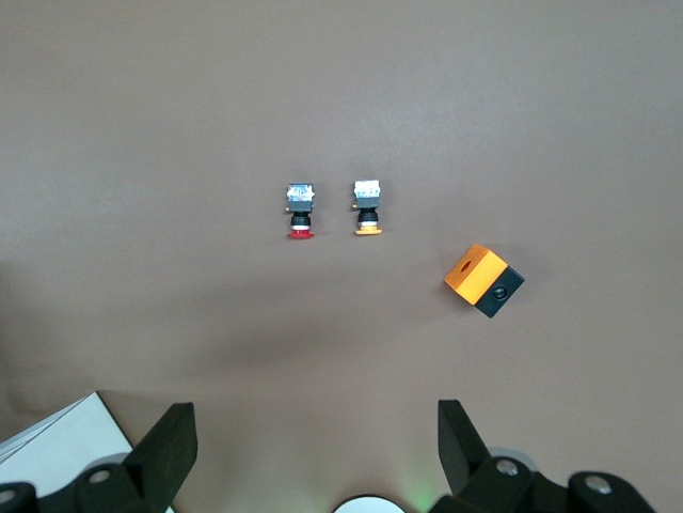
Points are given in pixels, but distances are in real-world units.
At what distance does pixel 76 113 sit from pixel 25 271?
0.850ft

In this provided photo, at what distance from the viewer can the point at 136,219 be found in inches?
24.59

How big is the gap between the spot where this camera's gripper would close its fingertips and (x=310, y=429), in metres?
0.56

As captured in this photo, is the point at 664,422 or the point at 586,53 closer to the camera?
the point at 586,53

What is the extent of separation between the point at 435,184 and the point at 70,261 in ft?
1.88

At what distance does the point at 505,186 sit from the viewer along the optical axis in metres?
0.61

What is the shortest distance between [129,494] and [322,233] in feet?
1.75

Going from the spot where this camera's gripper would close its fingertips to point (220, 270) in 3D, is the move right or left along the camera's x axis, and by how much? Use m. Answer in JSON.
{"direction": "left", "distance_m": 0.180}

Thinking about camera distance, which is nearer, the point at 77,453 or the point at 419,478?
the point at 77,453

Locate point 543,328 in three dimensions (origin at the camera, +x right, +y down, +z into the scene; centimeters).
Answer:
(31.2, 11.0, 64.2)

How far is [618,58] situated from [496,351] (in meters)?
0.46

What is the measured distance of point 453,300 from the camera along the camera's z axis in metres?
0.64

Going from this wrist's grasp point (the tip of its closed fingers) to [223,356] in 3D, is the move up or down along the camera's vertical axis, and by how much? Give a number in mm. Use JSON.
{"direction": "down", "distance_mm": 97}

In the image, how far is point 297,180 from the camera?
0.61 m

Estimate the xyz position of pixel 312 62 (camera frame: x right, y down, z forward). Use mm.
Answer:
(-45, -278, 584)

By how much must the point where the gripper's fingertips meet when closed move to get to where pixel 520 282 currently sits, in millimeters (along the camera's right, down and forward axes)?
(248, -27, 390)

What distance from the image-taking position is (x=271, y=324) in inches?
25.50

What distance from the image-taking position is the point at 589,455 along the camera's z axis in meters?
0.68

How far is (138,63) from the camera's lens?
58.9cm

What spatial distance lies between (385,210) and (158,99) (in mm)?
368

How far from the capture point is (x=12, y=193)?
0.62m

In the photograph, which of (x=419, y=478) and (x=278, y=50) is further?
(x=419, y=478)

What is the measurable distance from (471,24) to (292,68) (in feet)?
0.84

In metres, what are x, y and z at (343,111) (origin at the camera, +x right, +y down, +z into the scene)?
(-0.002, -0.211, 0.594)

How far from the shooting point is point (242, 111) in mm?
597
